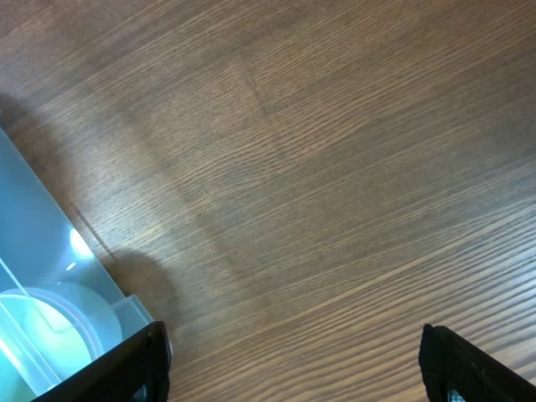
Check whether the container at (19, 258) lies right of the TCP. (Y/N)
Answer: N
